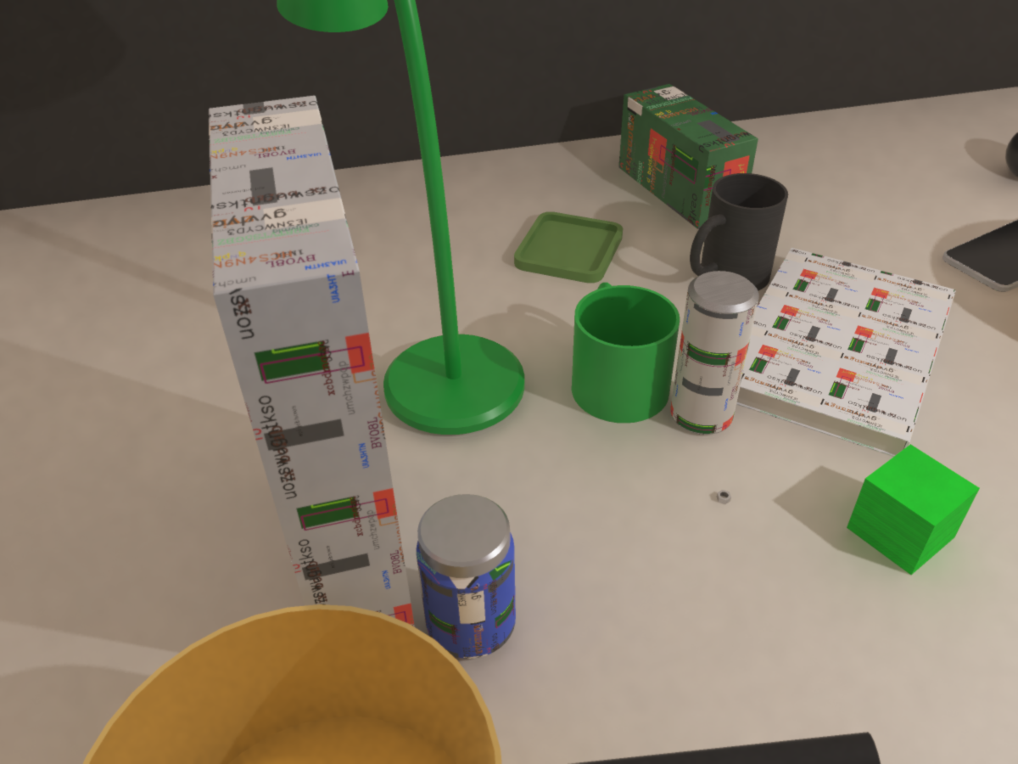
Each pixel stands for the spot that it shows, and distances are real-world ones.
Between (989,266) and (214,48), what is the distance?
0.863 metres

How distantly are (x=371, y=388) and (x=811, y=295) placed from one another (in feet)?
1.834

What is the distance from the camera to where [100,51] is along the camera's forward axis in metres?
0.944

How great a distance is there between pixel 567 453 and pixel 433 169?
0.252 metres

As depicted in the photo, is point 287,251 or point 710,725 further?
point 710,725

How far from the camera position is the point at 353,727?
538mm

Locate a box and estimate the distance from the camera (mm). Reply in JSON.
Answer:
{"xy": [304, 351], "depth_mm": 396}

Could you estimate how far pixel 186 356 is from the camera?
82.0 centimetres

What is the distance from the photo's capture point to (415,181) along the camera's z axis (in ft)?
3.503

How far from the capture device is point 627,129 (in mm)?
1039

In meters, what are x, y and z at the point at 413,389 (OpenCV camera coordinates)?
(-0.083, 0.006, 0.753)

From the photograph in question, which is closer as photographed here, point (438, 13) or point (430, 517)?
point (430, 517)

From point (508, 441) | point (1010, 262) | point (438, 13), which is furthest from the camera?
point (438, 13)

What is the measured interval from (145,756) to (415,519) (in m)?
0.259

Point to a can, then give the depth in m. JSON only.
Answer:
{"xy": [713, 351], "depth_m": 0.667}

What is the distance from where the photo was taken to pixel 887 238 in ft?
3.131

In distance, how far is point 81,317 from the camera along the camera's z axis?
868 mm

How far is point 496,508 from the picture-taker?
54.0 centimetres

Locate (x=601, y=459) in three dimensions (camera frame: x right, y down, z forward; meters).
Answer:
(0.076, 0.063, 0.711)
